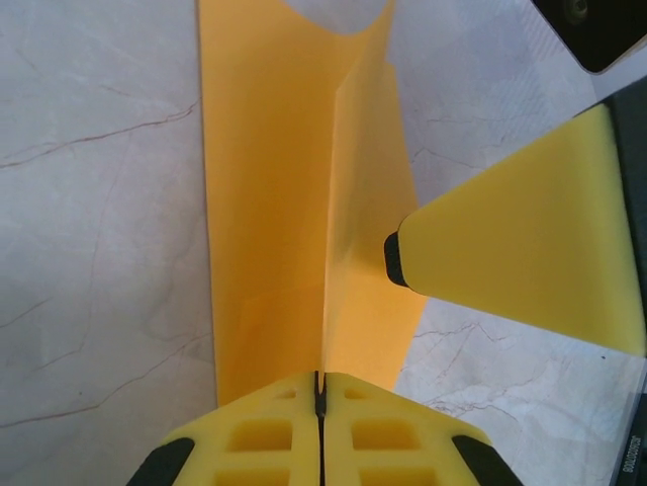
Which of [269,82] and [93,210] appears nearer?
[93,210]

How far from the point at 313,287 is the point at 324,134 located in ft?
0.173

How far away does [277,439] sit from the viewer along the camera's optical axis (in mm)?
71

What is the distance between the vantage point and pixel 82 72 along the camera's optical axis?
8.9 cm

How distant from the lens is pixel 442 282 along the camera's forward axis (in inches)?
2.94

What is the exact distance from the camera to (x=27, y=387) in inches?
2.90

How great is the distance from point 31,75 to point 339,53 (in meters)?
0.103

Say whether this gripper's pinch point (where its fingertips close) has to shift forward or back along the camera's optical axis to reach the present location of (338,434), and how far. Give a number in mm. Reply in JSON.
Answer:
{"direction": "back", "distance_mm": 29}

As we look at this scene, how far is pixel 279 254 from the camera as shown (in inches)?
4.59

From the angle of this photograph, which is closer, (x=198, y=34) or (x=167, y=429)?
(x=167, y=429)

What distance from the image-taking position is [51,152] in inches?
3.24

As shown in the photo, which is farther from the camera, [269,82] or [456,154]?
[456,154]

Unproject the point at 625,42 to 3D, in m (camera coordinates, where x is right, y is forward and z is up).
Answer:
(0.090, 0.116, 0.059)

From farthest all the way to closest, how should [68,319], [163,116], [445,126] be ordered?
[445,126] → [163,116] → [68,319]

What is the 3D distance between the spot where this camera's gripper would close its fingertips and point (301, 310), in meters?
0.031

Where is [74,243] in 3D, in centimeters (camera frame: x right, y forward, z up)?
(-5.1, 8.3, 0.0)

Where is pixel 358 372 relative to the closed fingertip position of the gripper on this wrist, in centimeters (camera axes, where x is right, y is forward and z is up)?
(1.3, 4.0, -0.7)

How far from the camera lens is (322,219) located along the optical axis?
13.0cm

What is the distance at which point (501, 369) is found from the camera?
197 millimetres

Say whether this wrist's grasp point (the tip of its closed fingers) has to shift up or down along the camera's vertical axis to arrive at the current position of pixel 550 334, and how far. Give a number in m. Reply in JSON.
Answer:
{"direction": "down", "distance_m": 0.021}

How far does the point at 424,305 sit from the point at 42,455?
13.0 centimetres

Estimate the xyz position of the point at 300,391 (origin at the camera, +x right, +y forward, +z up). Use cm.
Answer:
(-0.3, 7.9, -2.9)

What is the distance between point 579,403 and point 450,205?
266 mm

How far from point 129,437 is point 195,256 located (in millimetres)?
42

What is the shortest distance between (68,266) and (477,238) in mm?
80

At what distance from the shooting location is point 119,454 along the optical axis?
0.082 m

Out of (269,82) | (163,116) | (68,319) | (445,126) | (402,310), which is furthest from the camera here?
(445,126)
